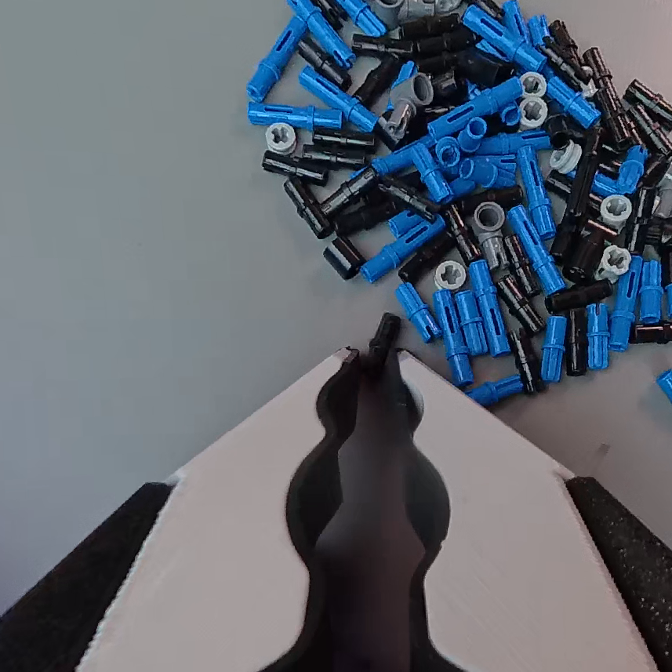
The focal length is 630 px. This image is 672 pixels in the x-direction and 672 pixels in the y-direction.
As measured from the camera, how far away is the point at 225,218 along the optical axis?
0.168 metres

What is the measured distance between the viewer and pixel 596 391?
0.493 ft

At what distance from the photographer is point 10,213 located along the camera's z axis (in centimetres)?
17.1

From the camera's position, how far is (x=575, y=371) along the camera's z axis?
148 millimetres

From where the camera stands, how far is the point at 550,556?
0.078 metres

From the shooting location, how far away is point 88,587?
0.078m

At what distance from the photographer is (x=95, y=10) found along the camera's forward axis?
0.616ft

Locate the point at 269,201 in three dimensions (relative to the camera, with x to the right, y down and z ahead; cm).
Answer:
(-1.6, -3.2, 17.0)

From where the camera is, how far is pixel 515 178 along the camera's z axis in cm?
16.6

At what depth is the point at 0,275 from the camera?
0.166 meters
